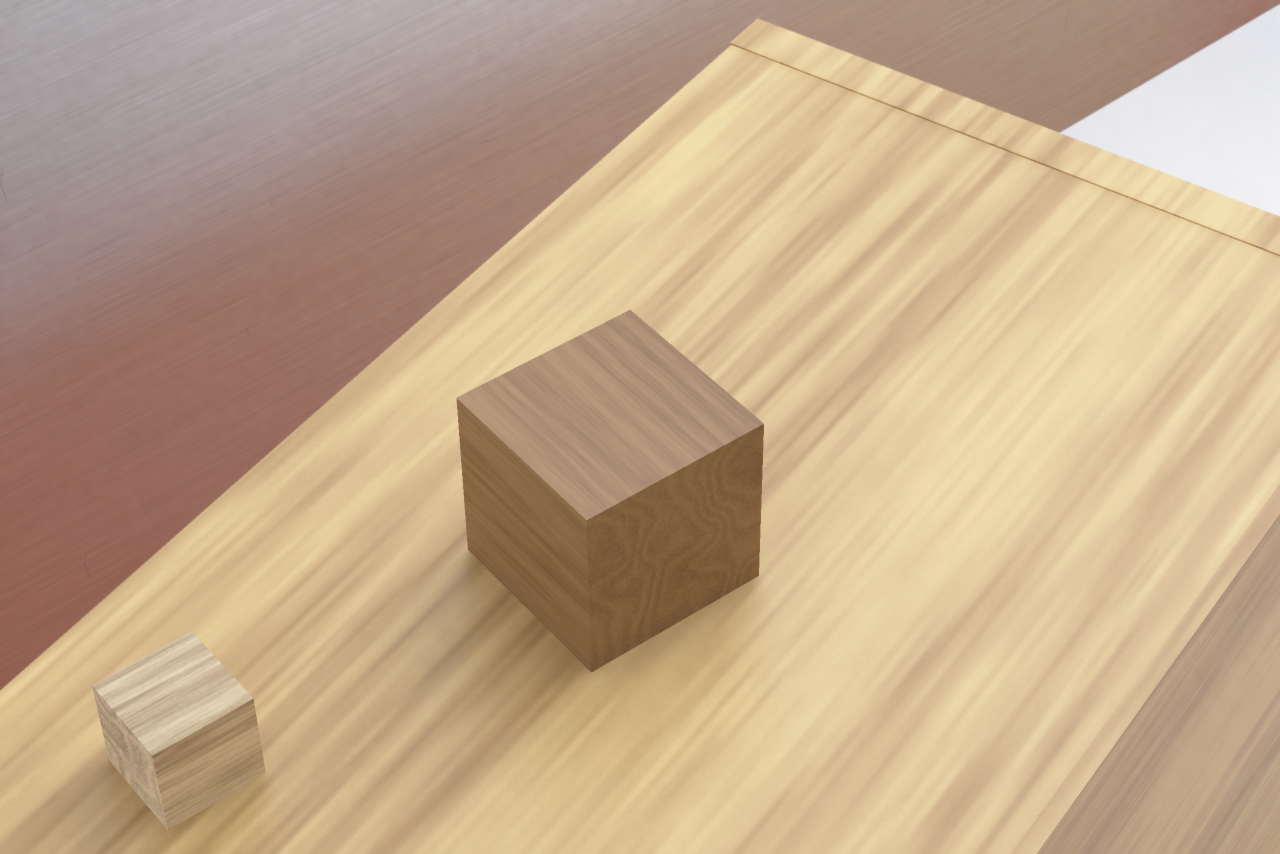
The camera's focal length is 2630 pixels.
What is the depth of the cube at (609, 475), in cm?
55.4
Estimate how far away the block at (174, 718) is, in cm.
52.3
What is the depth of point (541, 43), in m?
1.126
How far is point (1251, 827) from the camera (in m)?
0.698
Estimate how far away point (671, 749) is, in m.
0.524
